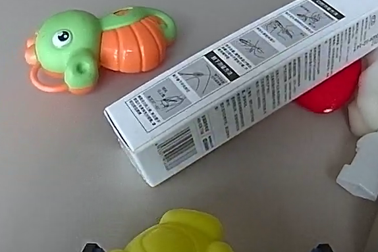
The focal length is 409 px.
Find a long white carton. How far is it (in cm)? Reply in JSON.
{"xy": [255, 79], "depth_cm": 14.8}
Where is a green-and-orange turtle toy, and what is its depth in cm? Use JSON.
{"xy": [96, 46], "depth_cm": 18.0}
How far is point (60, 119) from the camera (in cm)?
17.9
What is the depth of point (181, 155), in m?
0.155
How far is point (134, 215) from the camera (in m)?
0.152
